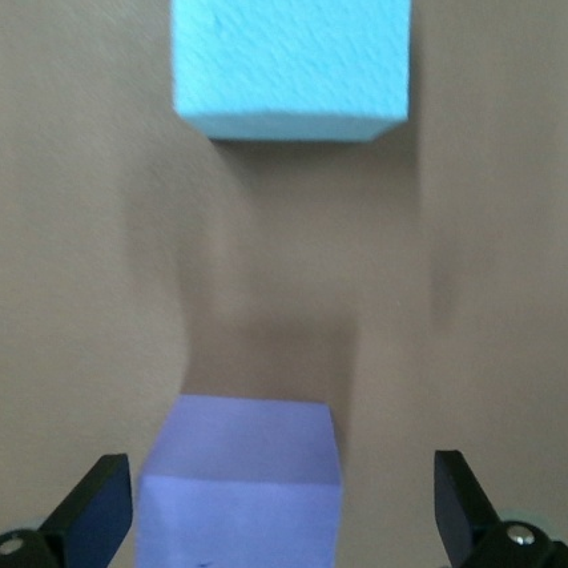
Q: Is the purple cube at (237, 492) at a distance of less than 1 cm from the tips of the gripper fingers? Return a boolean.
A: False
